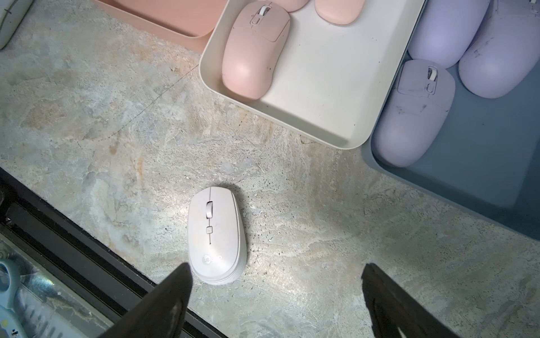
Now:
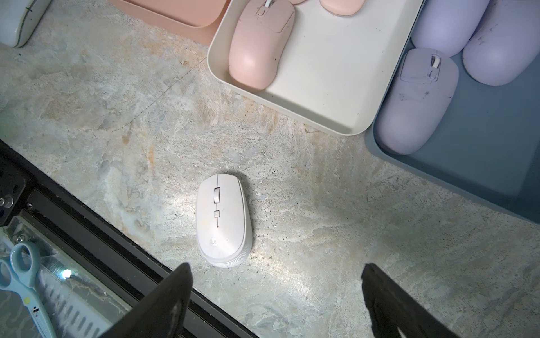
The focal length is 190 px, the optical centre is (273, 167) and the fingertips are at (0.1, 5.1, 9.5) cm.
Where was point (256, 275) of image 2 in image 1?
[250, 292]
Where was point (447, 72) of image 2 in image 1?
[444, 85]
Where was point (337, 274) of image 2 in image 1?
[334, 289]
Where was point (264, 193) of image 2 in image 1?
[259, 206]
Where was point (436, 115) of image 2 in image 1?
[434, 128]
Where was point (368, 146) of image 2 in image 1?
[365, 158]
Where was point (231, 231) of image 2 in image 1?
[225, 248]
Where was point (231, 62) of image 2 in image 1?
[224, 71]
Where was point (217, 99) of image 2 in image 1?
[209, 109]
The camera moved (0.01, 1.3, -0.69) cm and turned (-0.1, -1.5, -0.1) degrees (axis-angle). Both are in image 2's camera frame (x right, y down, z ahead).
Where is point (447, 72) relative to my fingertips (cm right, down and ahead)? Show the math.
Match in image 1: (444, 85)
Lens distortion: small, but non-square pixels can throw off triangulation
Estimated depth ≈ 19.5 cm
Right of the camera ≈ 17.9 cm
Down from the camera ≈ -9.1 cm
Offset = (right, down, depth) − fingertips = (17.9, -9.1, 19.5) − (0.1, 5.1, 9.5) = (17.8, -14.2, 10.0) cm
Between the fingers? no
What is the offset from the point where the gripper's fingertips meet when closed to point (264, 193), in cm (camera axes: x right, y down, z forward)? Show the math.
Match in image 1: (259, 206)
Lens distortion: small, but non-square pixels can throw off triangulation
Estimated depth ≈ 23.3 cm
Right of the camera ≈ -1.1 cm
Down from the camera ≈ 3.0 cm
Offset = (right, down, depth) − fingertips = (-1.1, 3.0, 23.3) − (0.1, 5.1, 9.5) = (-1.2, -2.1, 13.8) cm
Between the fingers? no
